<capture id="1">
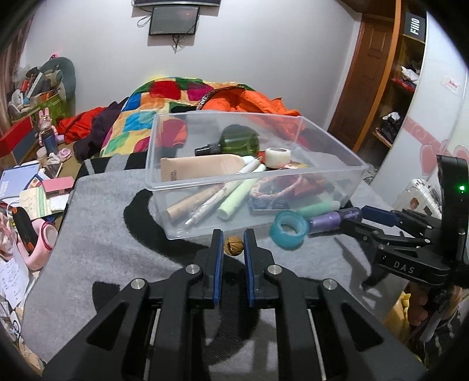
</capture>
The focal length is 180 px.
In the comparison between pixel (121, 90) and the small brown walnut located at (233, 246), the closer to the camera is the small brown walnut located at (233, 246).
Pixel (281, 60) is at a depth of 150.4 cm.
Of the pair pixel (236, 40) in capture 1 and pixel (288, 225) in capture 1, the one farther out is pixel (236, 40) in capture 1.
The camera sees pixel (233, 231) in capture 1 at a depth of 18.2 cm.
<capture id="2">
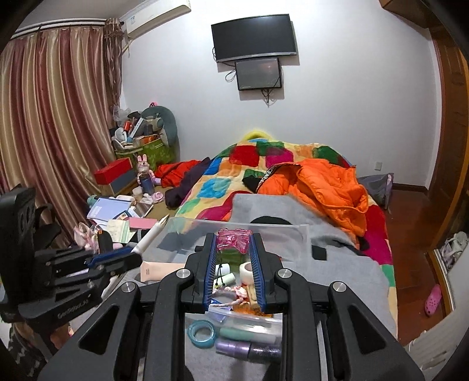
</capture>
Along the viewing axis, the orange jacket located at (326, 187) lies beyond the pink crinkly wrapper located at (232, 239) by 34.5 cm.
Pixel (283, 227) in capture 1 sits 19.4 cm from the camera.
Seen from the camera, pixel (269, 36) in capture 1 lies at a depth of 127.3 cm.
